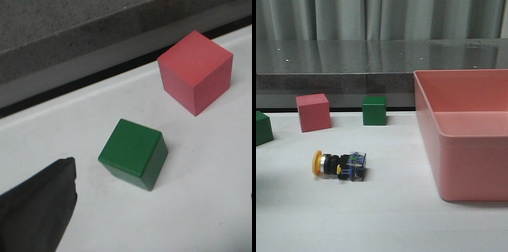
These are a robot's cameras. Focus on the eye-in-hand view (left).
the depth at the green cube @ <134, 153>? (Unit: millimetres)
246
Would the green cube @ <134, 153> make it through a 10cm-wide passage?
yes
